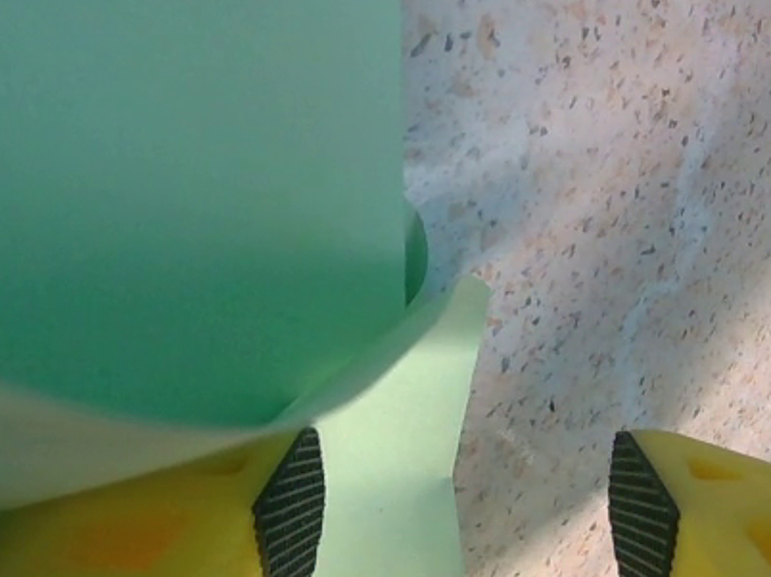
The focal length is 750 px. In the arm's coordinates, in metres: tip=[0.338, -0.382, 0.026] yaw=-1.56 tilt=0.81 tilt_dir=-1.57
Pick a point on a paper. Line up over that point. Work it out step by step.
Paper: pixel (388, 576)
Where the gripper would land: (386, 402)
Gap right in the image ≈ -0.001 m
Gap up in the image ≈ -0.036 m
Image right, in the arm's axes = (cos(yaw), sin(yaw)) = (cos(-1.56), sin(-1.56)) = (0.011, -1.000)
Image up, in the arm's axes = (-sin(yaw), cos(yaw)) = (1.000, 0.011)
Move = gap right · image right + gap up · image up = -0.001 · (0.011, -1.000) + (-0.036) · (1.000, 0.011) = (-0.036, 0.001) m
Target = tip + move = (0.338, -0.382) + (-0.036, 0.001) = (0.302, -0.381) m
Length of the move = √((-0.036)² + 0.001²) = 0.036 m
Lined up already (within 0.02 m)? 0.036 ≥ 0.02, so no
